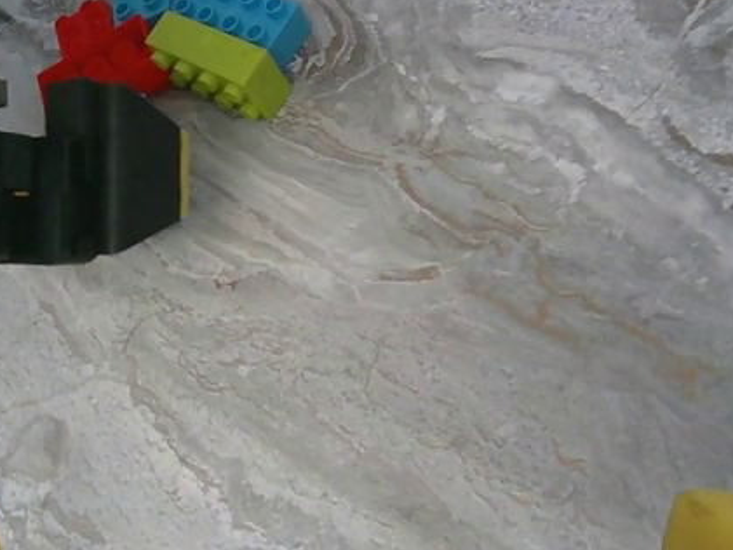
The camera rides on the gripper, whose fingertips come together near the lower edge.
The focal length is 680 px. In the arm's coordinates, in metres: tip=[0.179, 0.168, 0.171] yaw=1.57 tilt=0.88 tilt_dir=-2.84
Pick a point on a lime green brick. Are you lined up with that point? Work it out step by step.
Lime green brick: at (208, 61)
Going straight down, the gripper lands at: (485, 536)
Gap right in the image ~ -0.097 m
Gap up in the image ~ 0.197 m
Image right, in the arm's axes = (cos(yaw), sin(yaw)) = (cos(1.57), sin(1.57)) = (0.001, 1.000)
Image up, in the arm's axes = (-sin(yaw), cos(yaw)) = (-1.000, 0.001)
Move = gap right * image right + gap up * image up = -0.097 * (0.001, 1.000) + 0.197 * (-1.000, 0.001) = (-0.197, -0.097) m
Target = tip + move = (0.179, 0.168) + (-0.197, -0.097) = (-0.018, 0.071) m
Distance to move = sqrt((-0.197)**2 + (-0.097)**2) = 0.220 m
Lined up (within 0.02 m)? 0.220 >= 0.02, so no
